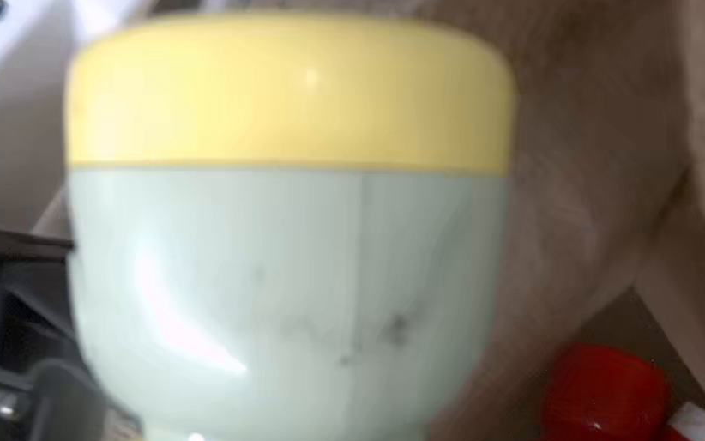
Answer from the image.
- Let me check the distance from point <196, 43> to point <311, 149>. Measure in millimeters.
- 13 mm
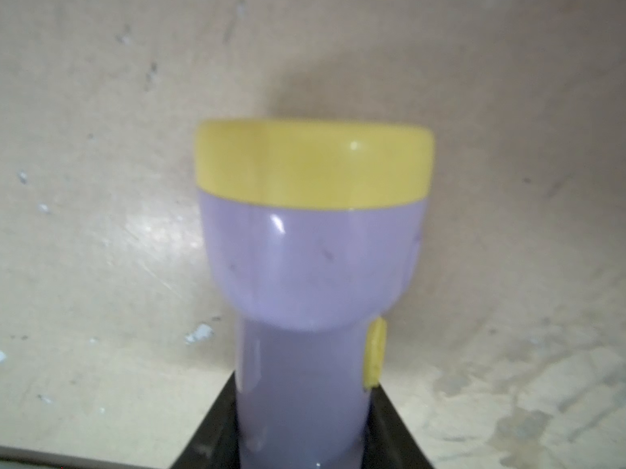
- Let me check the distance from point <439, 229> to point <26, 356>.
(A) 104 mm
(B) 161 mm
- B
